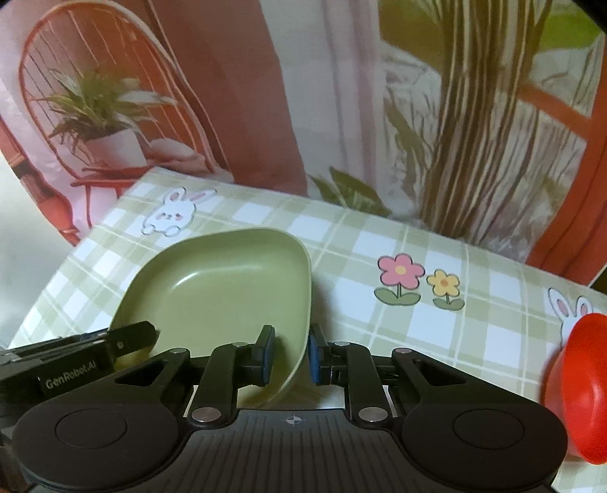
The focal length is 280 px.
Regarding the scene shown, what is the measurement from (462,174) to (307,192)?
190mm

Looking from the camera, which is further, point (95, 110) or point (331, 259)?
point (95, 110)

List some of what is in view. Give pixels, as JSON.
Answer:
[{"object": "red bowl", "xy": [581, 383]}]

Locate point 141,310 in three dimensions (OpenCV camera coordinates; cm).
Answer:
(-10.9, 3.3, 18.6)

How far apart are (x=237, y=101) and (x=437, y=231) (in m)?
0.268

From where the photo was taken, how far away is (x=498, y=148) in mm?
182

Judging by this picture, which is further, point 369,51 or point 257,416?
point 369,51

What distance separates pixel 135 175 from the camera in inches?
17.77

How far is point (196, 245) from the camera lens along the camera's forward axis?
205 mm

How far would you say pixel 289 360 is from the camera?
144 mm

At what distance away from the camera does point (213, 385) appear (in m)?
0.069

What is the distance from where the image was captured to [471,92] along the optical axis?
0.157 meters

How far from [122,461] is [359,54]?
0.264 m

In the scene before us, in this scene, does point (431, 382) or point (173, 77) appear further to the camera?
point (173, 77)

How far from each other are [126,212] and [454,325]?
1.309ft

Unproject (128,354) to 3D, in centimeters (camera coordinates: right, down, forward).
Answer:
(-10.4, 5.8, 15.5)

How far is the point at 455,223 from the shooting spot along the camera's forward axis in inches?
10.83

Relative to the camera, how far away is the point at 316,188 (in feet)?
1.115
